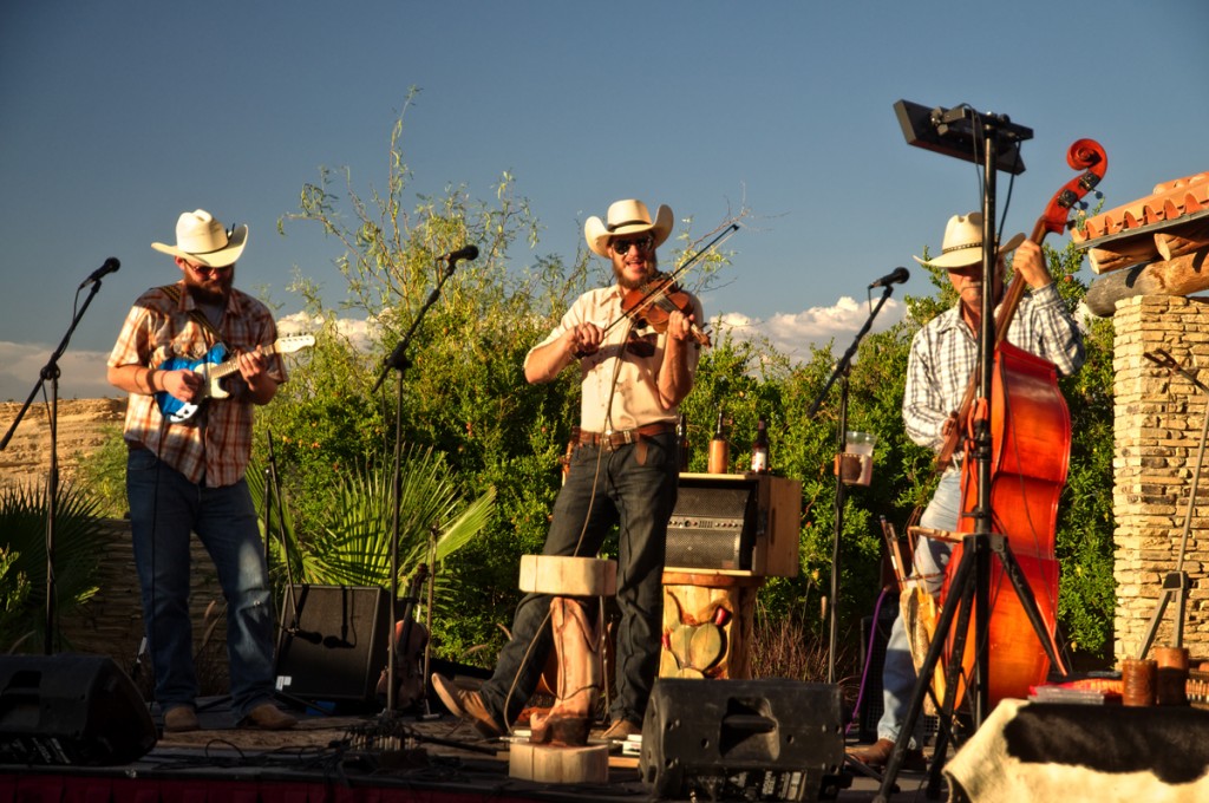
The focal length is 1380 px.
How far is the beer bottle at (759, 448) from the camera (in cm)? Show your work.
Opposite edges: (760, 417), (760, 473)
Real span ~ 28.1 cm
Apparent span = 473 - 417 = 56 px
Distance from the camera = focal length * real span / apparent span = 1380 * 28.1 / 56 = 692.5 cm
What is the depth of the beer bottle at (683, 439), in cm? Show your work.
Opposite edges: (682, 413), (683, 471)
Real span ~ 28.1 cm
Apparent span = sqrt((683 - 682)**2 + (471 - 413)**2) = 58 px
Distance from the camera = focal length * real span / apparent span = 1380 * 28.1 / 58 = 668.6 cm
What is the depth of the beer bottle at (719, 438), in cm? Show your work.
Opposite edges: (720, 410), (717, 474)
Real span ~ 32.3 cm
Apparent span = sqrt((720 - 717)**2 + (474 - 410)**2) = 64 px
Distance from the camera = focal length * real span / apparent span = 1380 * 32.3 / 64 = 696.5 cm
